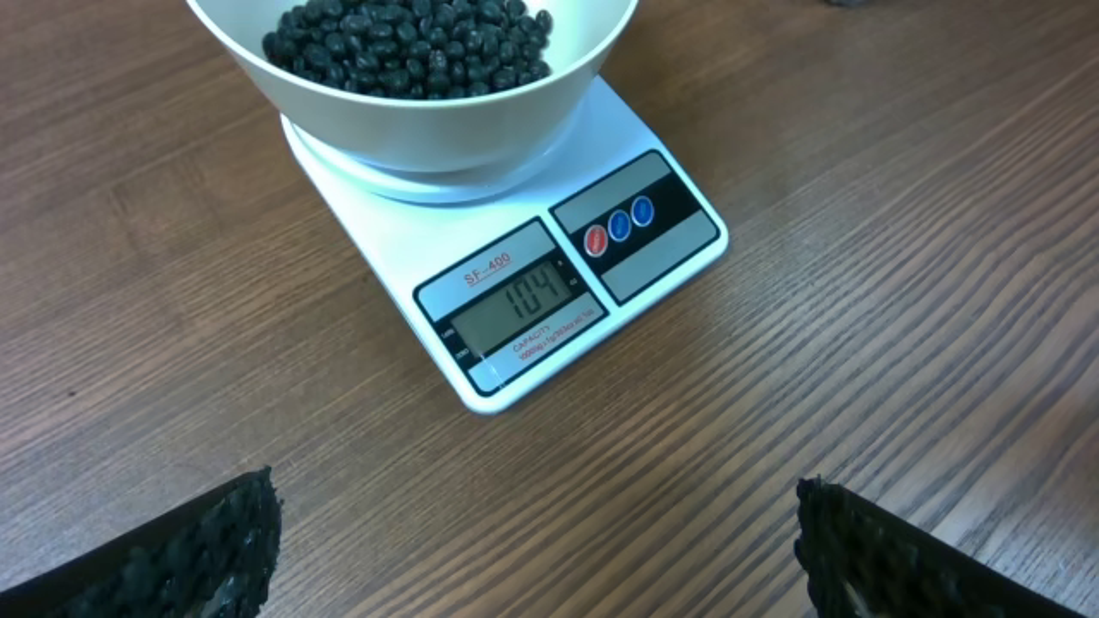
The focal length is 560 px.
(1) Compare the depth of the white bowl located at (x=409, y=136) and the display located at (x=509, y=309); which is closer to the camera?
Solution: The white bowl is closer.
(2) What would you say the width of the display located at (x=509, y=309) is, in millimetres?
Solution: The display located at (x=509, y=309): about 20 mm.
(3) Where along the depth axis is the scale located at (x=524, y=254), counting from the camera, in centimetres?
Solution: Estimated at 24.8 cm.
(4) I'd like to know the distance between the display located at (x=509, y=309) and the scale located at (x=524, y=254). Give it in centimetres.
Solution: roughly 2.6 cm
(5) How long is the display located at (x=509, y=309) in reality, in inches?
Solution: Looks like 2.0 in.
